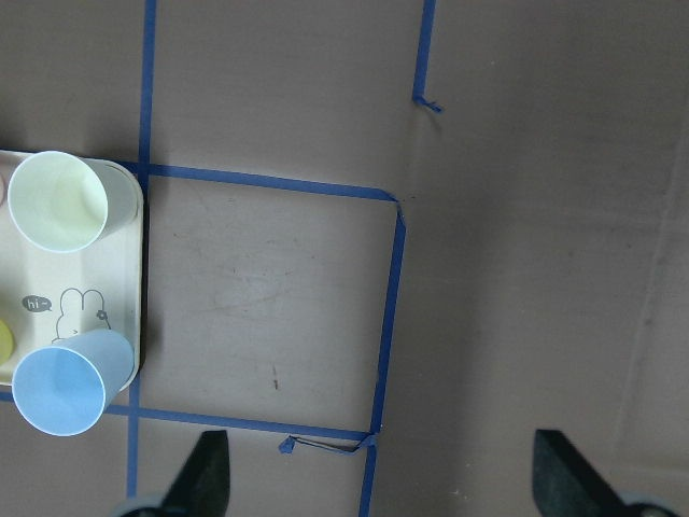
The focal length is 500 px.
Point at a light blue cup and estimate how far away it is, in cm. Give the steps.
Location: (66, 382)
Opposite edges: (61, 340), (92, 425)
Apparent span = √((92 − 61)² + (425 − 340)²) = 90 px
Actual span ≈ 7.4 cm
Depth = focal length × actual span / apparent span = 500 × 7.4 / 90 = 41.1 cm
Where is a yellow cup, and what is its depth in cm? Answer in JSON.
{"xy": [5, 336], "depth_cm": 47.1}
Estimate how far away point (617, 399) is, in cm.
48.5
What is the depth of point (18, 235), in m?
0.468
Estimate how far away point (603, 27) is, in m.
0.428
